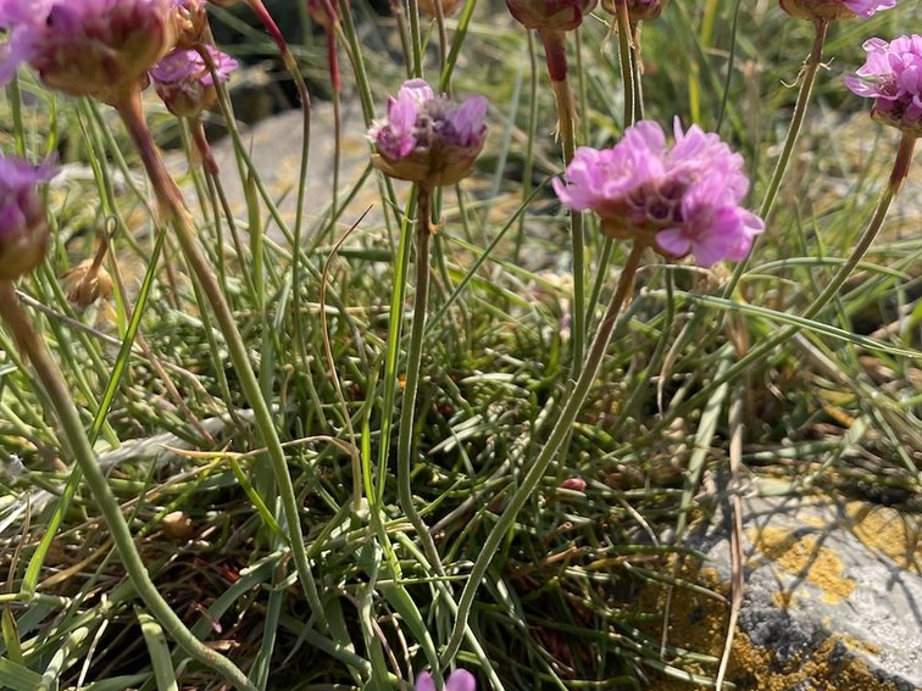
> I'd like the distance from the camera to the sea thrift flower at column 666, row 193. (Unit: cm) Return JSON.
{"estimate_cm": 17.3}
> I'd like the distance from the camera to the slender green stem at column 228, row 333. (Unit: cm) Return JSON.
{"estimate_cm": 17.9}
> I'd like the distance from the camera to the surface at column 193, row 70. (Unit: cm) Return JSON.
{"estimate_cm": 23.0}
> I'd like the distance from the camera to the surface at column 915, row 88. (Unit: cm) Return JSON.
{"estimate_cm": 21.2}
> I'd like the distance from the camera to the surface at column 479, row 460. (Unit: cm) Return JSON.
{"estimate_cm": 25.9}
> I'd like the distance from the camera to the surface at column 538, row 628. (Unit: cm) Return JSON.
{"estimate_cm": 24.1}
